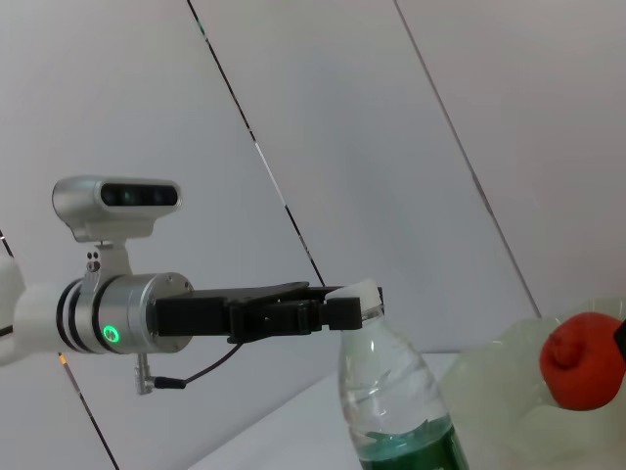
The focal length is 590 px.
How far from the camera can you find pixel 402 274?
2.708 feet

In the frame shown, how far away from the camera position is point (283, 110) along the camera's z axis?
921 millimetres

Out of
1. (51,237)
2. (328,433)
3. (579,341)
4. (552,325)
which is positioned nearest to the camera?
(579,341)

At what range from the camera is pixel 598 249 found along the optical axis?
0.569 metres

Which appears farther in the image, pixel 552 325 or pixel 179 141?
pixel 179 141

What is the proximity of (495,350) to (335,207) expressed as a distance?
38.1cm

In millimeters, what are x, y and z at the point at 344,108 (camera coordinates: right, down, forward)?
(34, -174, 804)

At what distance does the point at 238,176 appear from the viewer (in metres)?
0.983

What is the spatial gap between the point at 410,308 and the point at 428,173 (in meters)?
0.215

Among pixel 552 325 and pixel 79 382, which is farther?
pixel 79 382

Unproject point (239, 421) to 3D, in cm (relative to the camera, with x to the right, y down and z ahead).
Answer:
(-12.4, 28.4, 91.4)

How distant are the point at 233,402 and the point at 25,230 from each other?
0.392 m

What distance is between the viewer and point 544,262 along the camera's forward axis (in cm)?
62.6

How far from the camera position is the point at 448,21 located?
62.0 centimetres

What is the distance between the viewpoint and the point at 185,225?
93.4cm

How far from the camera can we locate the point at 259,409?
93.0 centimetres

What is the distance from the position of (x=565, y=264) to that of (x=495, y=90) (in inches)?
7.49
